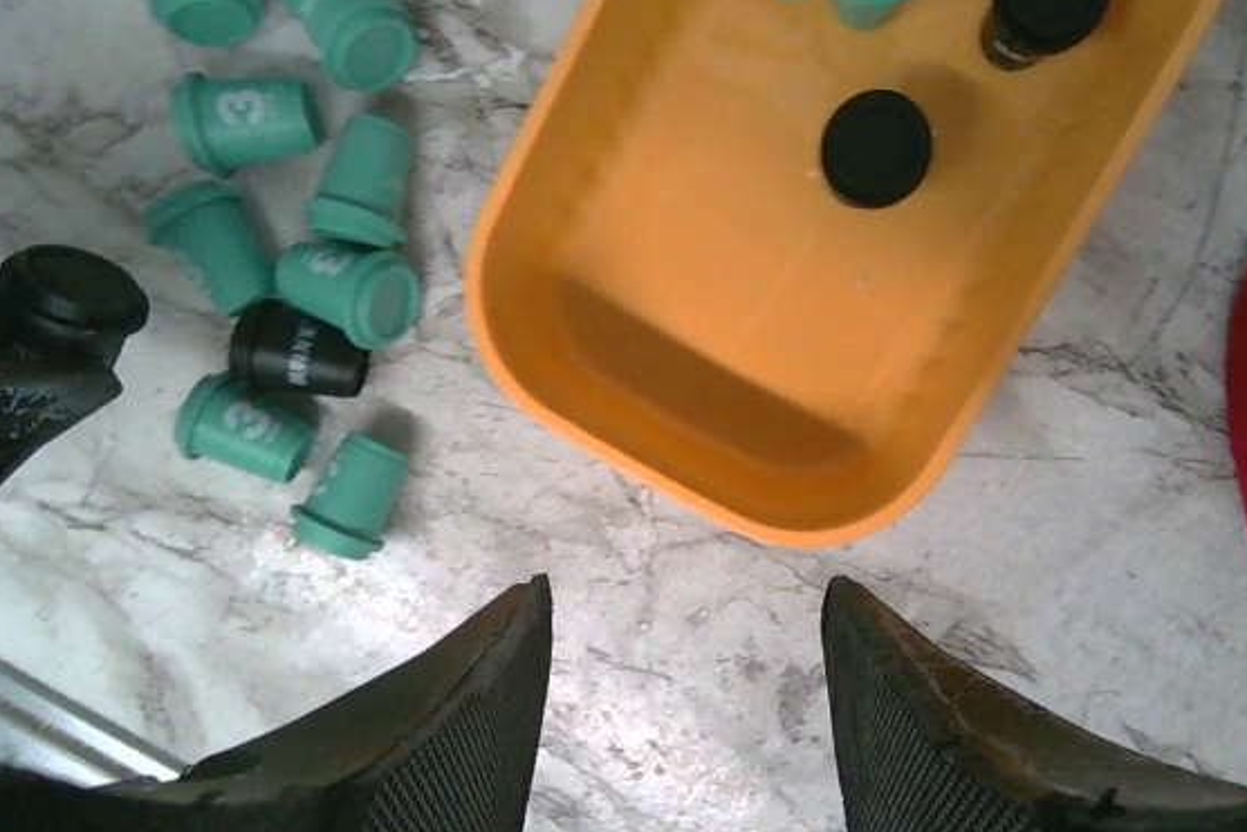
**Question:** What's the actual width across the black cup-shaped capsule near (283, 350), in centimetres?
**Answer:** 2.8 centimetres.

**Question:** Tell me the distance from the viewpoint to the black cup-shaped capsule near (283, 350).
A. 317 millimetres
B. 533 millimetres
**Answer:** A

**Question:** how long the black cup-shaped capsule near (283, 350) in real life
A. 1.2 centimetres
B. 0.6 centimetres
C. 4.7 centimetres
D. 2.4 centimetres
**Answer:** C

